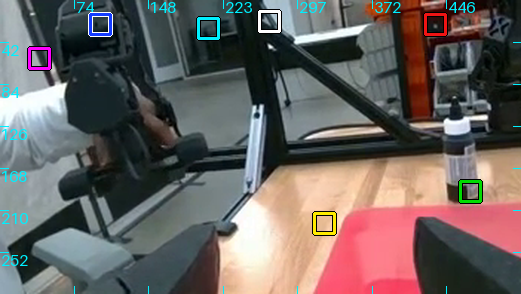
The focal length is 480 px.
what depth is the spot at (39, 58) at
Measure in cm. 171.1 centimetres.
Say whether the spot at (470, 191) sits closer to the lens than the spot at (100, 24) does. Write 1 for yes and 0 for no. 0
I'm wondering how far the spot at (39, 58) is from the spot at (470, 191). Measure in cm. 160.7 centimetres.
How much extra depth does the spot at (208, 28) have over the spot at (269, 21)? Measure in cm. 318.0 centimetres.
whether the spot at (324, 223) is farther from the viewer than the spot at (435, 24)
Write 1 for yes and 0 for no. 0
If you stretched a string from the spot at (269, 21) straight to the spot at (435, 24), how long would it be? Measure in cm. 153.5 centimetres.
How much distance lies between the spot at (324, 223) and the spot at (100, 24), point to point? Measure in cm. 32.3 centimetres.
